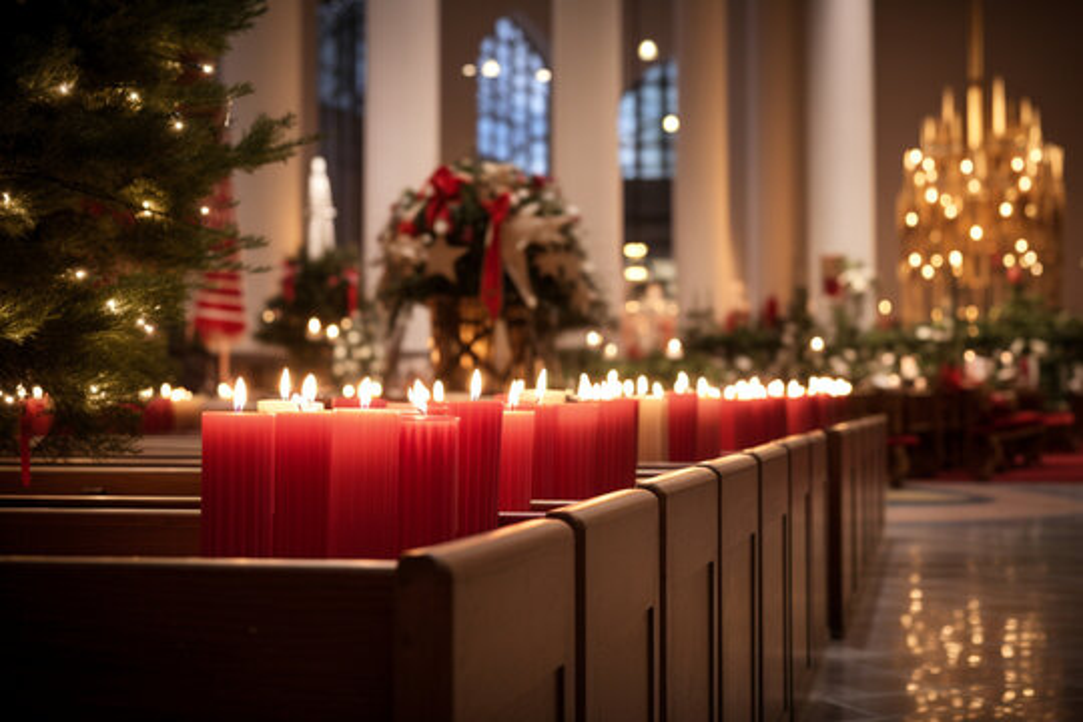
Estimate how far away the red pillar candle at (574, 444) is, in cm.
275.8
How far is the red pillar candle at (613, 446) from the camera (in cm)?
299.6
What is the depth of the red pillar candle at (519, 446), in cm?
246.5
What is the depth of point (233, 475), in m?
1.872
